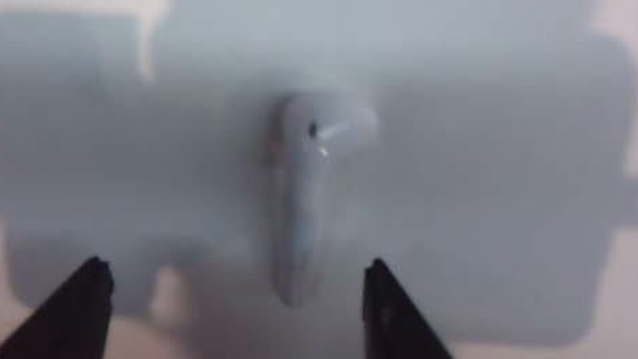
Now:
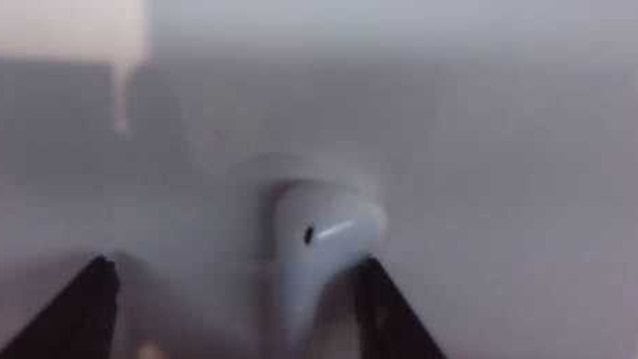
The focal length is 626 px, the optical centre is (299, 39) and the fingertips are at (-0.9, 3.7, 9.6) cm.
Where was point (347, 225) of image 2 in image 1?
[344, 126]
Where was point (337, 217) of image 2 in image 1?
[336, 117]
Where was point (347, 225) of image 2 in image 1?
[344, 126]
